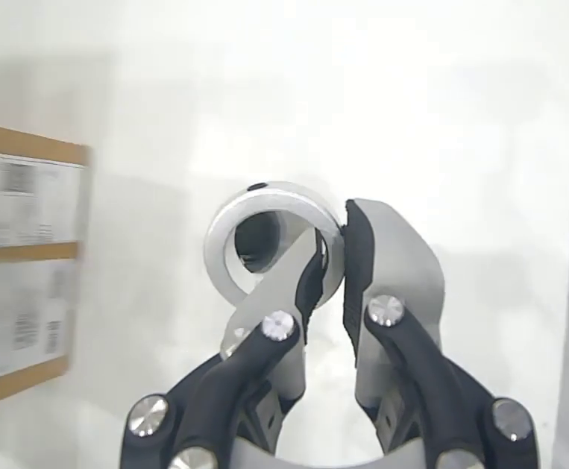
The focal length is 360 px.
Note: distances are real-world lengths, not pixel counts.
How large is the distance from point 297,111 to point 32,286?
277 millimetres

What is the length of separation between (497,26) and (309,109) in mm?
151

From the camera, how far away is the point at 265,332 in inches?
3.39

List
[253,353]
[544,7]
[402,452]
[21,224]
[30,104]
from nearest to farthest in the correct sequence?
[402,452] < [253,353] < [544,7] < [21,224] < [30,104]

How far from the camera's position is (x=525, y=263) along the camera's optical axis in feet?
0.70

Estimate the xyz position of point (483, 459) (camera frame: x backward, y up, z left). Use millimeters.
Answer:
(-60, -43, -37)

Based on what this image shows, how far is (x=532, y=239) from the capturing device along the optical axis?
21.1 centimetres

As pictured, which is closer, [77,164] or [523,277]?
[523,277]

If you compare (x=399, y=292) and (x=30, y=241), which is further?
(x=30, y=241)

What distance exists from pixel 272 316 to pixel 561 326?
0.22 metres

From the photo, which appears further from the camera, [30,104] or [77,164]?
[30,104]

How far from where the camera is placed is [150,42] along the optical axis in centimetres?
35.6

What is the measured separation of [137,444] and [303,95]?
265mm

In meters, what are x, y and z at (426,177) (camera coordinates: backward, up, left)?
(-0.242, 0.041, -0.099)

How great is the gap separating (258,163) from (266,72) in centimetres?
7.7

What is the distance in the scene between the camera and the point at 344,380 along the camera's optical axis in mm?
272

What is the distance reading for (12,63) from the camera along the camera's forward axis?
446 millimetres

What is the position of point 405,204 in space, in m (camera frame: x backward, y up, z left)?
(-0.249, 0.022, -0.086)

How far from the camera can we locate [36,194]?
12.89 inches

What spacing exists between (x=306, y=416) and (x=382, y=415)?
0.22 metres

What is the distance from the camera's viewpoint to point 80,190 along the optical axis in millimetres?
364

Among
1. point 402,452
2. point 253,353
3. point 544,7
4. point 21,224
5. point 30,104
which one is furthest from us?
point 30,104

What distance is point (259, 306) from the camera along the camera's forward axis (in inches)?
3.84
